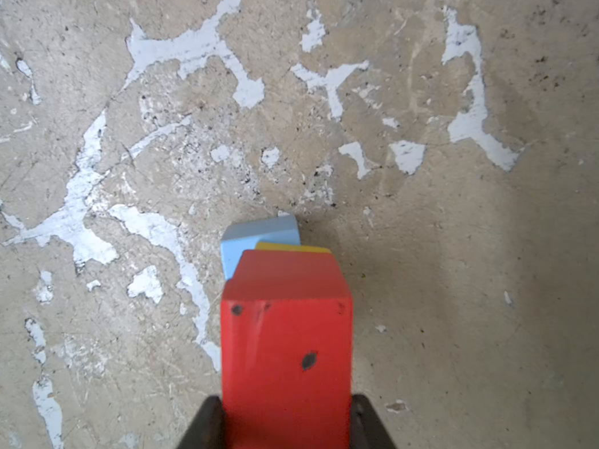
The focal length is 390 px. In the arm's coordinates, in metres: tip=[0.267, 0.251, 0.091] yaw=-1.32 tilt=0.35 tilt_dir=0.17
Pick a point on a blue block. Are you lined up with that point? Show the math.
Blue block: at (256, 235)
Spot straight below the gripper: (278, 419)
Gap right in the image ≈ -0.006 m
Gap up in the image ≈ 0.032 m
Image right, in the arm's axes = (cos(yaw), sin(yaw)) = (cos(-1.32), sin(-1.32)) = (0.248, -0.969)
Image up, in the arm's axes = (-sin(yaw), cos(yaw)) = (0.969, 0.248)
Move = gap right × image right + gap up × image up = -0.006 × (0.248, -0.969) + 0.032 × (0.969, 0.248) = (0.030, 0.014) m
Goal = tip + move = (0.267, 0.251) + (0.030, 0.014) = (0.297, 0.265) m
Length of the move = √(0.030² + 0.014²) = 0.033 m
Lined up (within 0.02 m)? 0.033 ≥ 0.02, so no
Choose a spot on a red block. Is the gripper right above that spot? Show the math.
Red block: at (287, 334)
Spot straight below the gripper: (278, 419)
Gap right in the image ≈ 0.002 m
Gap up in the image ≈ 0.023 m
Image right, in the arm's axes = (cos(yaw), sin(yaw)) = (cos(-1.32), sin(-1.32)) = (0.248, -0.969)
Image up, in the arm's axes = (-sin(yaw), cos(yaw)) = (0.969, 0.248)
Move = gap right × image right + gap up × image up = 0.002 × (0.248, -0.969) + 0.023 × (0.969, 0.248) = (0.023, 0.004) m
Goal = tip + move = (0.267, 0.251) + (0.023, 0.004) = (0.290, 0.255) m
Length of the move = √(0.023² + 0.004²) = 0.023 m
Lined up (within 0.02 m)? 0.023 ≥ 0.02, so no
